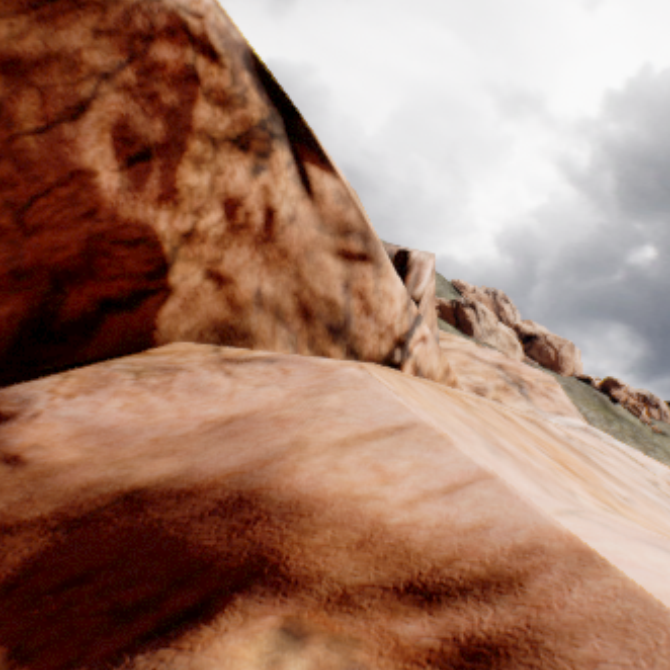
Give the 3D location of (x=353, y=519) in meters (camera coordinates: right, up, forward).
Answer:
(0.11, -0.80, 3.06)

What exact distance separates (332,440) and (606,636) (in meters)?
2.05

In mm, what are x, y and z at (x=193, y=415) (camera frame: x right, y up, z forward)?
(-965, -528, 4903)

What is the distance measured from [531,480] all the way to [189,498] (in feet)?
9.60

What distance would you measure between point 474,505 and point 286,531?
85 centimetres

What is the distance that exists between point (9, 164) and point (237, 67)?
2.65 meters

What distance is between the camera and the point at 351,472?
3.52m

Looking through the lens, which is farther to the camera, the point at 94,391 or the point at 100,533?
the point at 94,391

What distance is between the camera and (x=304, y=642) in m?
2.34

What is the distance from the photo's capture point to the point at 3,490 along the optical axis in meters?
4.17

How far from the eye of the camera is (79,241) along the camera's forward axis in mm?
6358

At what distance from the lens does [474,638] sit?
7.32 feet

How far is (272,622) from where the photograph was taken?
96.9 inches

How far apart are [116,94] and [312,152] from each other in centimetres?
252

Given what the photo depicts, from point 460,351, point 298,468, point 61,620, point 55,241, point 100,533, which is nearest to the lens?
point 61,620

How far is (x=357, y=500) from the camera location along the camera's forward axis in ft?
10.6

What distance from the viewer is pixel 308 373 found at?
5445mm

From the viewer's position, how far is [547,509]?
421cm

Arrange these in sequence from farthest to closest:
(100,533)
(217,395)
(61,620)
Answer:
(217,395) → (100,533) → (61,620)

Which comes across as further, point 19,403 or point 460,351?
point 460,351

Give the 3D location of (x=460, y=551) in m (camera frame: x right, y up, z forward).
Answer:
(0.52, -0.85, 2.71)

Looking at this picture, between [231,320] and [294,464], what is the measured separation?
363cm
